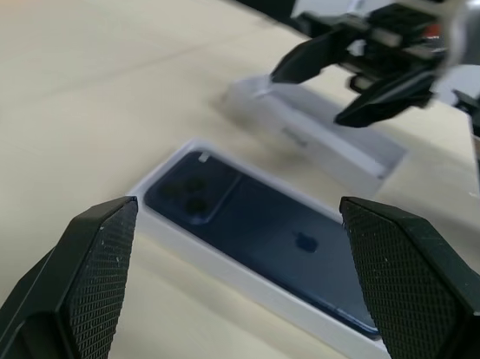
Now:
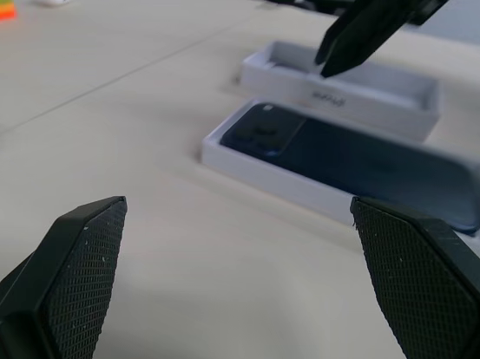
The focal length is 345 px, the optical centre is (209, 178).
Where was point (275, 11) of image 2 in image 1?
[270, 31]
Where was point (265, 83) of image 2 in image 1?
[246, 108]
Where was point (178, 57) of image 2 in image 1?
[171, 64]
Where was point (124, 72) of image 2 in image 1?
[118, 70]
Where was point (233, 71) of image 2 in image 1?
[219, 88]
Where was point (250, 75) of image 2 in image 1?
[234, 98]
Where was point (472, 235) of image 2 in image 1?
hidden
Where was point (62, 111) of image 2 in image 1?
[53, 100]
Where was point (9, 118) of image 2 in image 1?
[1, 98]
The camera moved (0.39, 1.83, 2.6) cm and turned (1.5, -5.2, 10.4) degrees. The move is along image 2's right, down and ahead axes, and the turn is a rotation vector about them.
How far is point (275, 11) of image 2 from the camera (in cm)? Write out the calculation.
In image 1: (270, 31)
Lens distortion: small
Without the rotation = (270, 31) rotated by (-1.5, 5.2, -10.4) degrees = (275, 28)
Shift in y = 28 − 11 = 17 px
Pixels from centre = 28 − 178 = -150 px
Depth = (focal length × move down − pixels from centre × move ahead) / shift = (345 × 1.83 − (-150) × 2.6) / 17 = (631.35 − (-390)) / 17 = 1021.35 / 17 = 60.1 cm
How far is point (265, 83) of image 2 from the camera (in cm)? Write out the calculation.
In image 1: (246, 108)
Lens distortion: small
Without the rotation = (246, 108) rotated by (-1.5, 5.2, -10.4) degrees = (265, 108)
Shift in y = 108 − 83 = 25 px
Pixels from centre = 108 − 178 = -70 px
Depth = (focal length × move down − pixels from centre × move ahead) / shift = (345 × 1.83 − (-70) × 2.6) / 25 = (631.35 − (-182)) / 25 = 813.35 / 25 = 32.5 cm
